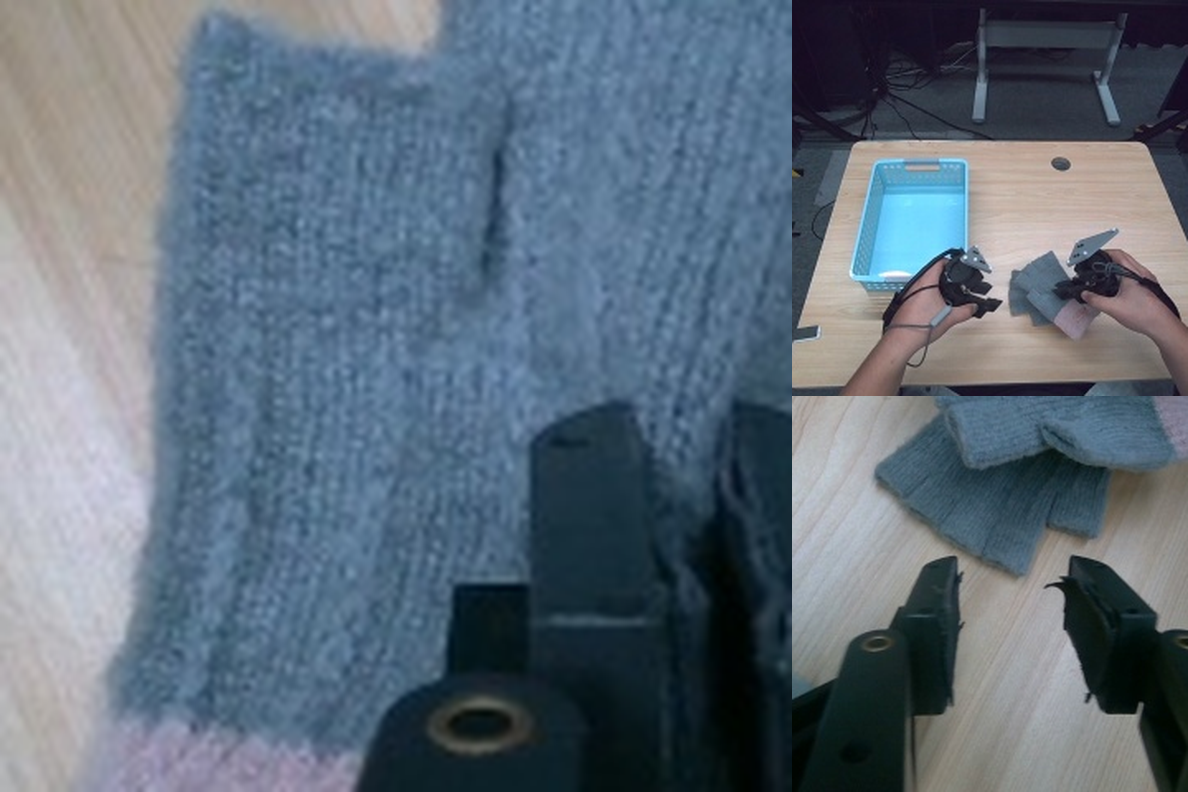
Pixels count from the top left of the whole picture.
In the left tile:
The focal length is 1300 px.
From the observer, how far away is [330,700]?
0.123m

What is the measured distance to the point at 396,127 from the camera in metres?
0.118

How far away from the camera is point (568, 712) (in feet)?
0.224

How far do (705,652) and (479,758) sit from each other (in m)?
0.032

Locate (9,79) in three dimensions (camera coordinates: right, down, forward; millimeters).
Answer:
(-57, -48, 205)

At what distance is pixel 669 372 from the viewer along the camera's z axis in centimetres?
10.8

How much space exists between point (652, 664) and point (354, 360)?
0.055 m

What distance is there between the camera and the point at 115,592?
0.582 feet

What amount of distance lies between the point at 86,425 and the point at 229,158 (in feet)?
0.246

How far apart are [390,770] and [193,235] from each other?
2.75 inches

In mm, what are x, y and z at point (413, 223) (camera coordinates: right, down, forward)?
(2, -16, 119)

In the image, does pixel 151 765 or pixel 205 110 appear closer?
pixel 205 110

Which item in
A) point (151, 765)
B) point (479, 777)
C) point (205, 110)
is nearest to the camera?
point (479, 777)

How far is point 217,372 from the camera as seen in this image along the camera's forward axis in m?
0.124

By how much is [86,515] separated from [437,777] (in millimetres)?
125

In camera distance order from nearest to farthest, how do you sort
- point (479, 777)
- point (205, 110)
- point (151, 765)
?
point (479, 777), point (205, 110), point (151, 765)

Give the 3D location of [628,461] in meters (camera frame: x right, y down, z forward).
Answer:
(0.017, 0.005, 0.092)

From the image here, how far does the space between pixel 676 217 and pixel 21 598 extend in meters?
0.110

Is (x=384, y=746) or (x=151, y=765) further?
(x=151, y=765)

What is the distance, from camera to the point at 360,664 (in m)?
0.122

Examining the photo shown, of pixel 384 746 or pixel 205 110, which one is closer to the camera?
pixel 384 746

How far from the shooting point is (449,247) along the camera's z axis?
119mm

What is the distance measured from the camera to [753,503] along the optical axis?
0.286 feet
